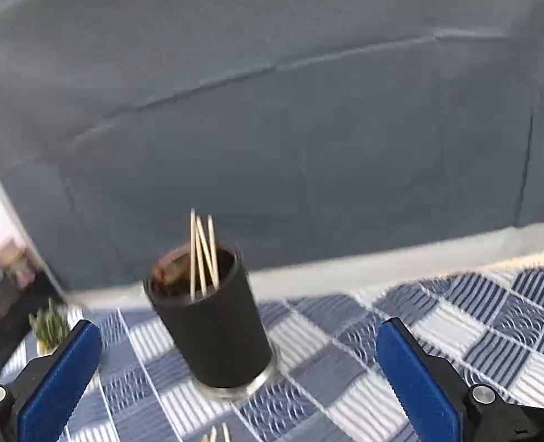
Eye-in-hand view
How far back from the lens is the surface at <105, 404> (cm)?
38.2 cm from the camera.
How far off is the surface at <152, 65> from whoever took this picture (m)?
Looks like 0.409 m.
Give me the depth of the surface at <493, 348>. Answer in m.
0.328 m.
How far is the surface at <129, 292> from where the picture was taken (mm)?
Roughly 634 mm.
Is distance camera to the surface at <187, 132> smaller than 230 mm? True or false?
False
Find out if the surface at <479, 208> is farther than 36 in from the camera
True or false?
False
